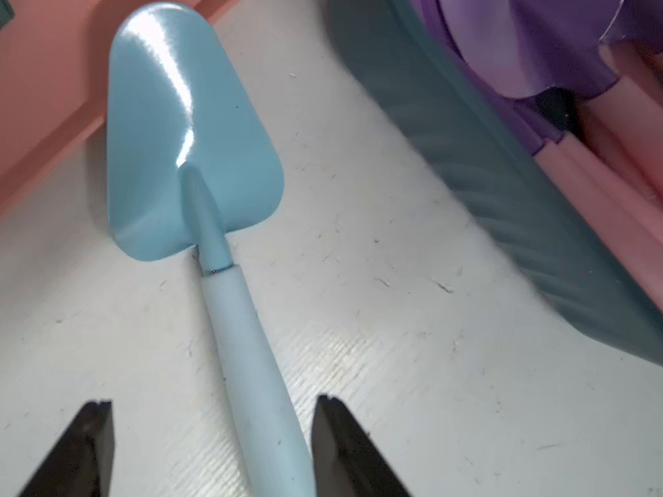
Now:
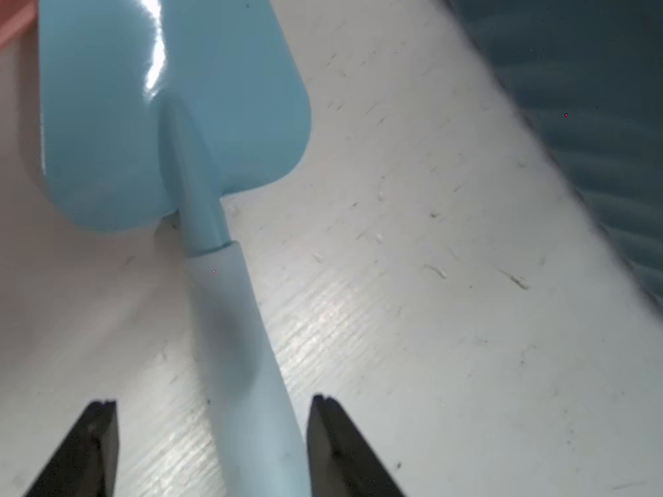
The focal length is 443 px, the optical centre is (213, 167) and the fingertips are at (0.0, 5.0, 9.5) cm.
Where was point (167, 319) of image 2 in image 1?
[192, 325]
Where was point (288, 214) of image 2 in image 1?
[273, 244]
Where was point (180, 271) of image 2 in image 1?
[199, 288]
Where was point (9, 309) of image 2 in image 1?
[81, 322]
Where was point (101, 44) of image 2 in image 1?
[146, 137]
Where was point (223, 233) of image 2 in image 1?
[228, 257]
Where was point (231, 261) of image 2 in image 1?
[234, 278]
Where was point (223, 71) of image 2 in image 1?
[224, 149]
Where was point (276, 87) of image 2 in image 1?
[259, 158]
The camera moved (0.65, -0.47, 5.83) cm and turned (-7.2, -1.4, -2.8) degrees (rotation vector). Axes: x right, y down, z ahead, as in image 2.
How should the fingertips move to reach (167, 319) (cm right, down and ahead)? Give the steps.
Match in image 1: (192, 325)
Lens distortion: small, but non-square pixels can throw off triangulation
Depth by eye ≈ 13.0 cm
Right of the camera ≈ -1.4 cm
Down from the camera ≈ 4.2 cm
From the fingertips = (right, down, depth) - fingertips = (-1.4, 4.2, 13.0) - (0.0, 5.0, 9.5) = (-1.4, -0.8, 3.5) cm
Between the fingers? no
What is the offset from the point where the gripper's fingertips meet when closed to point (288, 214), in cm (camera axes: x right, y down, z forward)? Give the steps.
Match in image 1: (273, 244)
Lens distortion: small, but non-square pixels can throw off triangulation
Depth by eye ≈ 13.4 cm
Right of the camera = (x - centre x) * depth / focal length = (288 - 213) * 13.4 / 443 = 2.3 cm
Down from the camera = (y - centre y) * depth / focal length = (214 - 167) * 13.4 / 443 = 1.4 cm
From the fingertips = (right, down, depth) - fingertips = (2.3, 1.4, 13.4) - (0.0, 5.0, 9.5) = (2.3, -3.6, 3.9) cm
Between the fingers? no
